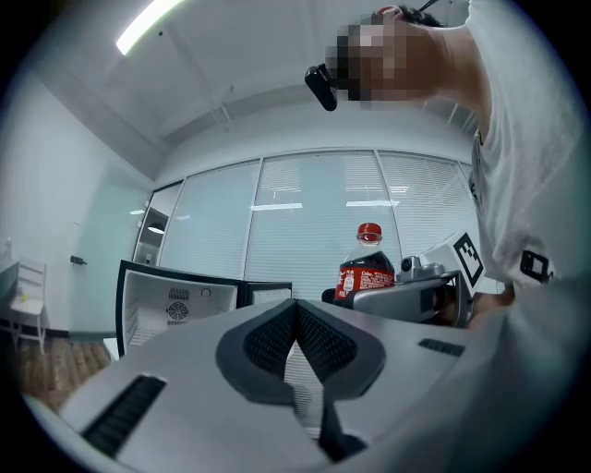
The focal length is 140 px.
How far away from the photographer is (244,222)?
1024mm

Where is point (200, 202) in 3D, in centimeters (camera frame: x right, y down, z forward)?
(-93.6, -33.1, 119.4)

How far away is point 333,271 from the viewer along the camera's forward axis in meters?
0.797

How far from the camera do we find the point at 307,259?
850 millimetres

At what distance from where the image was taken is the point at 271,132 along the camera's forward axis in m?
1.321

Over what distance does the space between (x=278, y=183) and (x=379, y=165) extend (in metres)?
0.838

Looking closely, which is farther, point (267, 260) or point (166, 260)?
point (166, 260)

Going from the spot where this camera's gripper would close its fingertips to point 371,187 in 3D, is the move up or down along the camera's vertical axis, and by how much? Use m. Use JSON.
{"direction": "up", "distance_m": 0.418}

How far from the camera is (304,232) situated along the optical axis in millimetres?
910

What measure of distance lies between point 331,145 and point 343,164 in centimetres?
26.2

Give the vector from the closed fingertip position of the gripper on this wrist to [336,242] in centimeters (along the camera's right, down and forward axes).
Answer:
(24.4, -1.6, 73.9)

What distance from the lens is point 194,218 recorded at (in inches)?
45.01

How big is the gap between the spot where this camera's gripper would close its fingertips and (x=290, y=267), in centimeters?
75.4

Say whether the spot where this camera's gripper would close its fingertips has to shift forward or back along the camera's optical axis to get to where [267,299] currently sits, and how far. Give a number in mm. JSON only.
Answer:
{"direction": "forward", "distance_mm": 414}

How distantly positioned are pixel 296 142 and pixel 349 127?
0.578 metres

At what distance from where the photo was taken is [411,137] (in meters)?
1.002

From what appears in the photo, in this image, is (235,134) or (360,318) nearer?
(360,318)

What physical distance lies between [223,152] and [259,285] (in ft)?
5.317

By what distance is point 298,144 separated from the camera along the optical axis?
46.41 inches

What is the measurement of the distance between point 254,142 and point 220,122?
1023mm

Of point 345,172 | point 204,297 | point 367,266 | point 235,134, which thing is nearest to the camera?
point 367,266

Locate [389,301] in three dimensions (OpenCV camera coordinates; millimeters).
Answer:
(71, 50, 89)

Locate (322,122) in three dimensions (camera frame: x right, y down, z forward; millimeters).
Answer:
(284, -1227, 1238)

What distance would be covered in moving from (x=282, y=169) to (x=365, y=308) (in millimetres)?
1214

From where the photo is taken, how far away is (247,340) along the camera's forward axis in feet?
0.199

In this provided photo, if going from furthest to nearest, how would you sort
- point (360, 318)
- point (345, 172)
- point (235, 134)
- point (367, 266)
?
1. point (235, 134)
2. point (345, 172)
3. point (367, 266)
4. point (360, 318)

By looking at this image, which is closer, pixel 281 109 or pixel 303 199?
pixel 303 199
